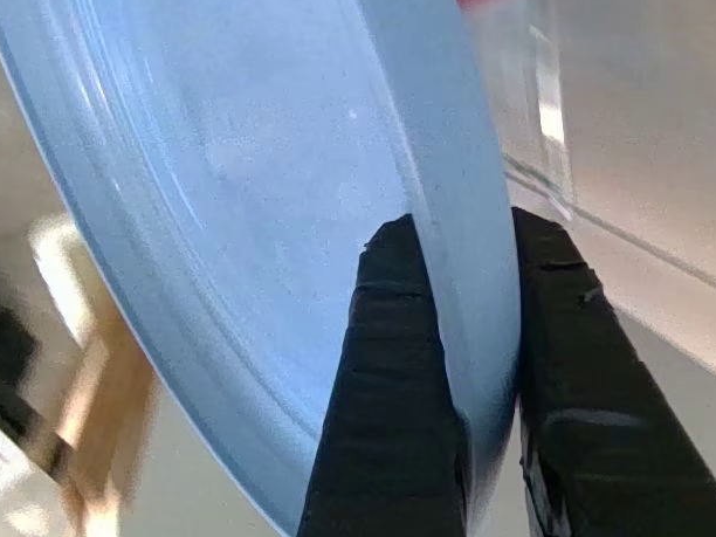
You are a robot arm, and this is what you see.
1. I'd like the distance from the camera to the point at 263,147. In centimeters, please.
It's 20 cm away.
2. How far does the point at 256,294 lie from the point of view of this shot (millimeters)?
Its depth is about 222 mm.
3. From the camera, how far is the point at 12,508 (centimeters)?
Roughly 70 cm.
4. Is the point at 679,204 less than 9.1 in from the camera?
no
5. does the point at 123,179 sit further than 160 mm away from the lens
yes
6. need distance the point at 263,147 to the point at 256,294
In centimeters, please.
That's roughly 4 cm.
